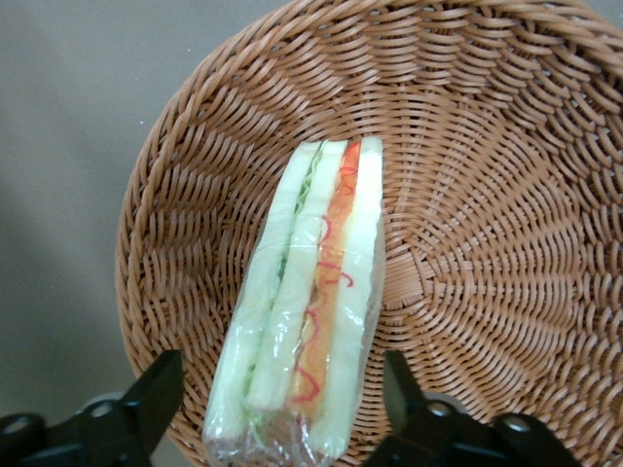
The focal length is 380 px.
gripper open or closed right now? The gripper is open, with a wide gap between its two fingers.
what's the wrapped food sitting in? The wrapped food is in a round woven wicker basket.
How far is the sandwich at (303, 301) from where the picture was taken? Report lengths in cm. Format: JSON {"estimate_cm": 14.1}
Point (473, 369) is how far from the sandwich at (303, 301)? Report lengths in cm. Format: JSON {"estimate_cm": 14.4}
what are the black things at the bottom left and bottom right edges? the gripper's fingers
